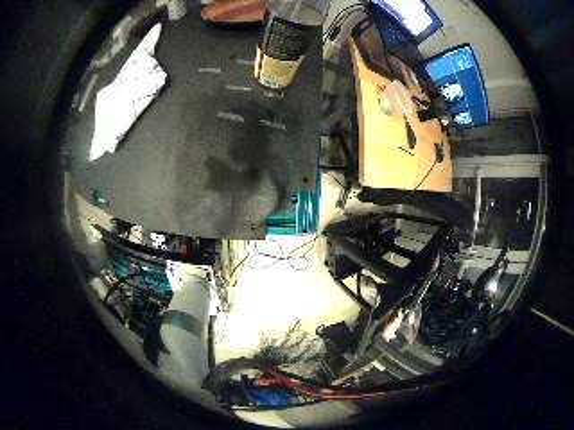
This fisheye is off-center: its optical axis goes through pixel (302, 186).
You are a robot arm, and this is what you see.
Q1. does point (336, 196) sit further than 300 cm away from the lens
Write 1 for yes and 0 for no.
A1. 0

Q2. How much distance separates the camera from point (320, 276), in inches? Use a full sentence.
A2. Point (320, 276) sits 48.7 in from the camera.

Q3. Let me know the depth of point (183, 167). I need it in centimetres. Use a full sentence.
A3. Point (183, 167) has a depth from the camera of 17.8 cm.

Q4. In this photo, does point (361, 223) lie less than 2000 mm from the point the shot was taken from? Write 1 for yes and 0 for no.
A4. 1

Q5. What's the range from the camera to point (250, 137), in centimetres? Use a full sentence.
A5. Seen from the camera, point (250, 137) lies at a depth of 22.2 cm.

